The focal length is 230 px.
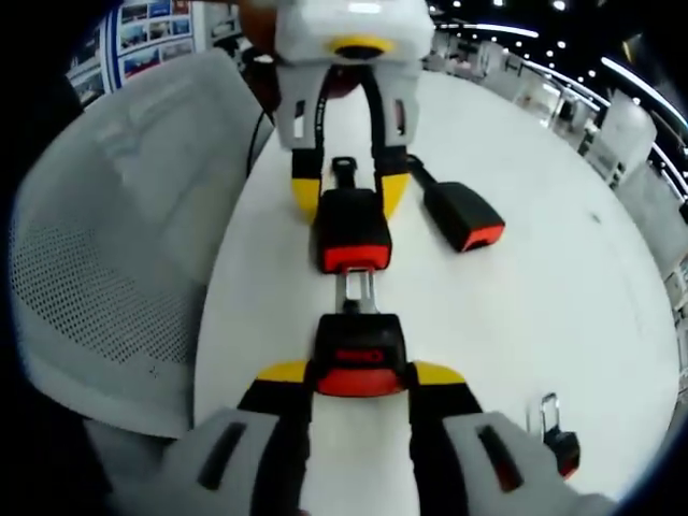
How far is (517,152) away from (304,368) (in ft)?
1.741

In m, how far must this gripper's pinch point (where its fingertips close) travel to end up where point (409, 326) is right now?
0.043

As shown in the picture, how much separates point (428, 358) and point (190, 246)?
0.213 meters

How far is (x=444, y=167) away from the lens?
0.259 m

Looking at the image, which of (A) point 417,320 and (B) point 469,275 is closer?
(A) point 417,320

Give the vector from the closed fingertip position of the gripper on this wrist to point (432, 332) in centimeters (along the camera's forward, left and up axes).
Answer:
(1.4, -5.0, 1.6)

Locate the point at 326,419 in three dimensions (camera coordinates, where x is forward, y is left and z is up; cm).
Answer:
(10.8, 1.5, -8.9)

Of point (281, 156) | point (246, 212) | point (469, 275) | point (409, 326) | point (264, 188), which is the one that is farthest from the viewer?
point (281, 156)

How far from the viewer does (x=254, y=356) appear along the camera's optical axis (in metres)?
0.127

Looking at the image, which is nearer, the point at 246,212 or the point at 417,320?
the point at 417,320

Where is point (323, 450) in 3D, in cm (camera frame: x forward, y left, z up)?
(9.6, 1.6, -10.6)

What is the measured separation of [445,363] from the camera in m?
0.127

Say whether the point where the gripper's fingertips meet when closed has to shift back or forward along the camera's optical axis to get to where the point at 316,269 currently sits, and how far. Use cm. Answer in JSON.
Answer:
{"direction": "forward", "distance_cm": 4.0}

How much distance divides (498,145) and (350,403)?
490 mm

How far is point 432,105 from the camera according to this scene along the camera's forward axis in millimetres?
454

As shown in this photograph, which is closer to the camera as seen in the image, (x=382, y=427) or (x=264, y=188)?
(x=382, y=427)

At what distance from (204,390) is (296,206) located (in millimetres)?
173

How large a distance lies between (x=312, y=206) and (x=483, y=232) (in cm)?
13.7

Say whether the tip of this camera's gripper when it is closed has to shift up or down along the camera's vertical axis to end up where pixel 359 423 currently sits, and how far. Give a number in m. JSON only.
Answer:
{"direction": "down", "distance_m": 0.029}

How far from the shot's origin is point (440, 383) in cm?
8.0

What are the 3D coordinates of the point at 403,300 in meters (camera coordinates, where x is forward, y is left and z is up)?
(0.153, -0.036, -0.025)

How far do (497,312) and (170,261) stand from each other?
26.3 cm

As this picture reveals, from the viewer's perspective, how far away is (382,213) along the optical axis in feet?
0.539

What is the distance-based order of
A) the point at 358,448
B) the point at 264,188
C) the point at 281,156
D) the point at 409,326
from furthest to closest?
the point at 281,156 → the point at 264,188 → the point at 409,326 → the point at 358,448

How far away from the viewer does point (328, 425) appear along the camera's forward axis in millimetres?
106

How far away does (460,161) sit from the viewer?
27.3 centimetres

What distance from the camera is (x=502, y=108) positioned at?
0.664m
